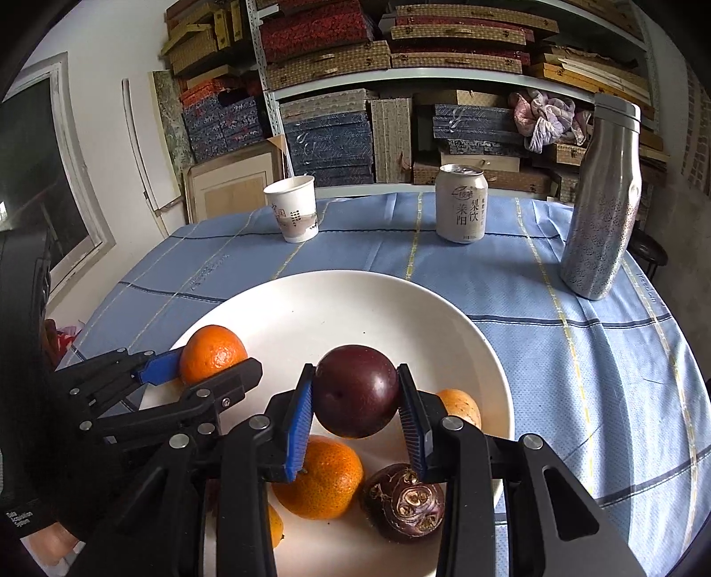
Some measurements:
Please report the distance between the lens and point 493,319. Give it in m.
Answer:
0.222
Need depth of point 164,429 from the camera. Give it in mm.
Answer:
82
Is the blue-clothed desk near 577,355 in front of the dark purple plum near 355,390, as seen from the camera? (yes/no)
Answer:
no
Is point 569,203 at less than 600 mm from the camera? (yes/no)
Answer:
no
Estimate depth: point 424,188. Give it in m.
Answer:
1.087
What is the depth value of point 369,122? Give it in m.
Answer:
0.996
